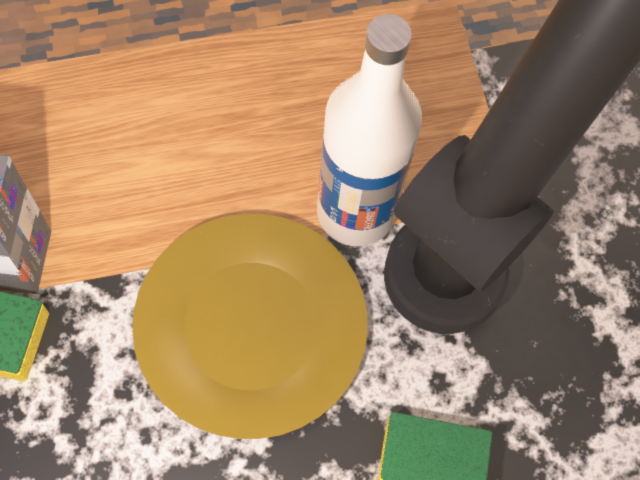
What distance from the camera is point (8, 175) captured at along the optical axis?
78.7 centimetres

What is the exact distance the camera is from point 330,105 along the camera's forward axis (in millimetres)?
771

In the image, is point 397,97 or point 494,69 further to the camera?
point 494,69

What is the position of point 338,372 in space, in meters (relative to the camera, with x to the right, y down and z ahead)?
(0.016, 0.117, 0.879)

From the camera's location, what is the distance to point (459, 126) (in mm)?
988

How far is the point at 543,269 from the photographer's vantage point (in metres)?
0.936

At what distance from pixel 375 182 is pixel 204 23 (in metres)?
1.084

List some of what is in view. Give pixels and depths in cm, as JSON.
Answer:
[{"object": "bottle", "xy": [369, 139], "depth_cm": 75.1}]

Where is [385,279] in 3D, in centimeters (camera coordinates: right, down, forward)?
(6.0, 3.6, 91.2)

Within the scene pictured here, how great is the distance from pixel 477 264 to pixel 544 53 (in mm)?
177

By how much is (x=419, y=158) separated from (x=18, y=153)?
0.389 m

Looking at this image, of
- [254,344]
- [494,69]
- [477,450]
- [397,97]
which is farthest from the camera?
[494,69]

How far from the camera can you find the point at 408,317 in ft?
2.953

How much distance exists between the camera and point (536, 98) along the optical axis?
65.8 centimetres

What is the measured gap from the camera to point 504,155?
698 millimetres

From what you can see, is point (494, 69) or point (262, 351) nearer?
point (262, 351)

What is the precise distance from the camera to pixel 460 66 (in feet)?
3.326

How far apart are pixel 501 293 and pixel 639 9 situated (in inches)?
13.97
